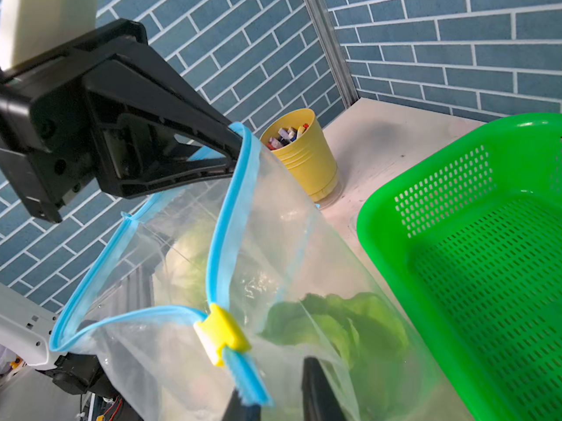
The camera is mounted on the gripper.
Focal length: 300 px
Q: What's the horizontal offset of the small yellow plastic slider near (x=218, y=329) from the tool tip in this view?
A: The side-to-side move that centers the gripper on the small yellow plastic slider near (x=218, y=329) is 1.7 centimeters left.
